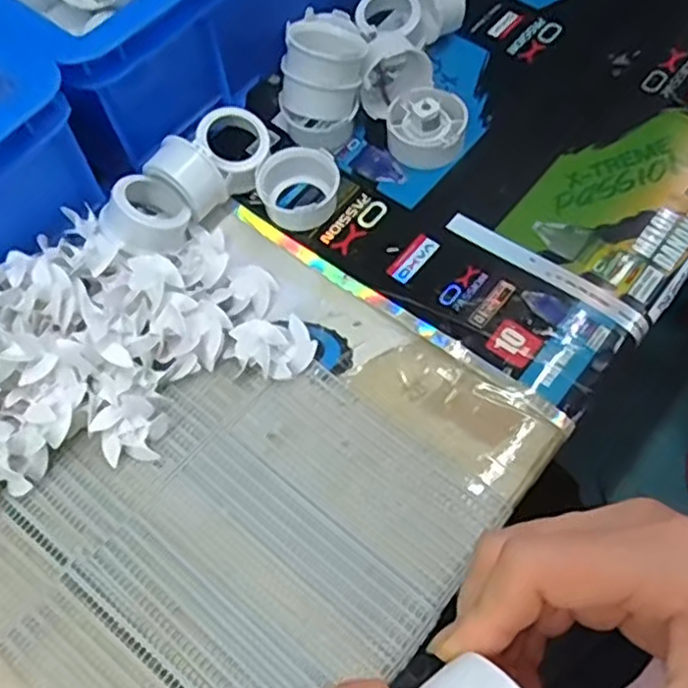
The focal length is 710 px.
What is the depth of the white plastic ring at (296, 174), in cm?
47.4
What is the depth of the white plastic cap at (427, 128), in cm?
49.2
